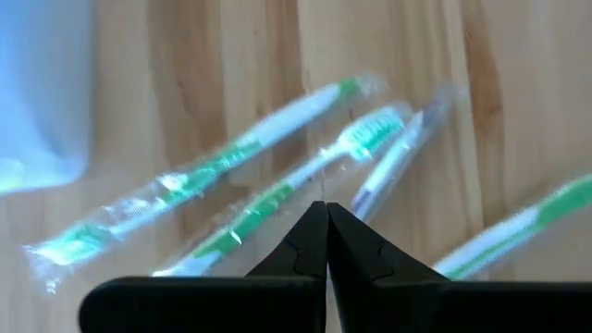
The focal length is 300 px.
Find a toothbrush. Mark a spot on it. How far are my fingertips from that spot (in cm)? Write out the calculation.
Where the fingertips would meet: at (325, 221), depth ~ 11.0 cm
Toothbrush: at (512, 231), depth ~ 14.0 cm
Forward = object depth - fingertip depth = 14.0 - 11.0 = 3.0 cm
Right of the fingertips ~ 9.2 cm
Down from the fingertips ~ 1.1 cm
Distance = sqrt(forward**2 + right**2 + down**2) = sqrt(3.0**2 + 9.2**2 + 1.1**2) = 9.7 cm
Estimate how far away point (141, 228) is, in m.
0.16
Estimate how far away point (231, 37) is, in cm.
16.6
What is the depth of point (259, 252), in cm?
15.2
